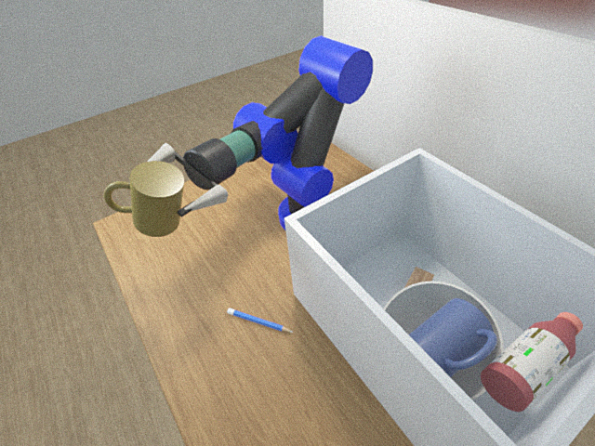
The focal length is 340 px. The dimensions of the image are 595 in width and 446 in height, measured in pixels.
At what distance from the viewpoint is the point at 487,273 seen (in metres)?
0.614

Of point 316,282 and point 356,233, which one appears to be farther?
point 356,233

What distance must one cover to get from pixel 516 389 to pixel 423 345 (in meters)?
0.107

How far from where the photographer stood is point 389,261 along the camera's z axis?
723 mm

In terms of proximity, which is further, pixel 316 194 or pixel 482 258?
pixel 316 194

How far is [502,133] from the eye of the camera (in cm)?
67.5

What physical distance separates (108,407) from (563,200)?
174.0 centimetres

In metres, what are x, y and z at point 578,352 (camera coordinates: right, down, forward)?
(0.440, 0.203, 0.530)

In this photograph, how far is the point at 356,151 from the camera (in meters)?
1.091

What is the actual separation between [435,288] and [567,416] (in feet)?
0.744

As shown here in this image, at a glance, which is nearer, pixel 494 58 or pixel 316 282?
pixel 316 282

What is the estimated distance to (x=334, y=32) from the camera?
924mm

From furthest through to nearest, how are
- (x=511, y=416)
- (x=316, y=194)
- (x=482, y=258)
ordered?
(x=316, y=194) → (x=482, y=258) → (x=511, y=416)

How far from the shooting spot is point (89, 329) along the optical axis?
169.5 cm

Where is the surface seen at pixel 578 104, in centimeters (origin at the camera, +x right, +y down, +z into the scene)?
(45.7, -19.2, 55.0)

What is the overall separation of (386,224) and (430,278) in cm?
13.8

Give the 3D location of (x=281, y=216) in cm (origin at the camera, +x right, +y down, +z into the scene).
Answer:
(-3.8, -1.4, 79.1)

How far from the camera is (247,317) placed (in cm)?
64.5

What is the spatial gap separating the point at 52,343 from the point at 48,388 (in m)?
0.230

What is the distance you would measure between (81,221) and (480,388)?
245.4cm

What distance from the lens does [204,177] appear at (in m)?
0.570

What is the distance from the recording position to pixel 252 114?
67.8 centimetres

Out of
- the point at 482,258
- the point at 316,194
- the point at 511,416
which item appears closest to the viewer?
the point at 511,416
